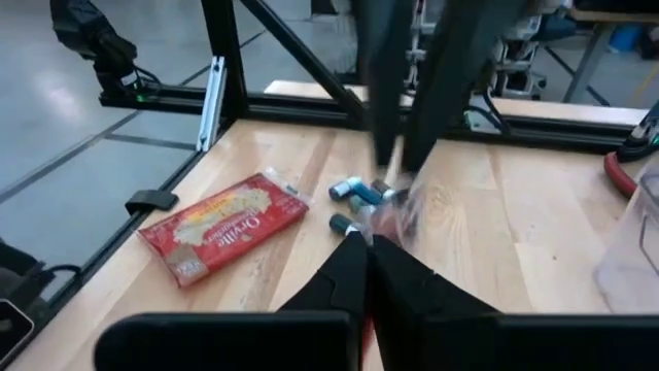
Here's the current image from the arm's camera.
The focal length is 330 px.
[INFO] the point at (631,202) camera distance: 284 mm
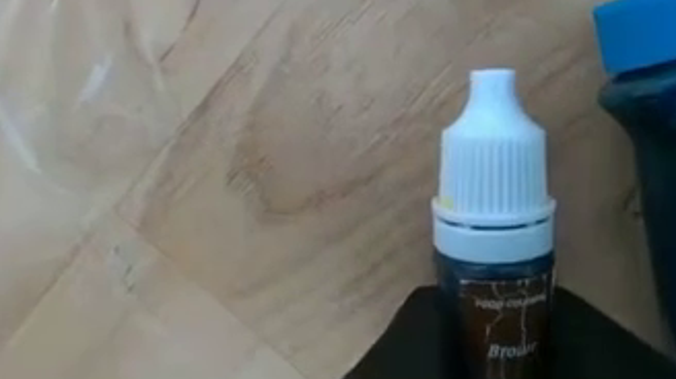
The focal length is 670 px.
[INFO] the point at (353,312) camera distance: 117 mm
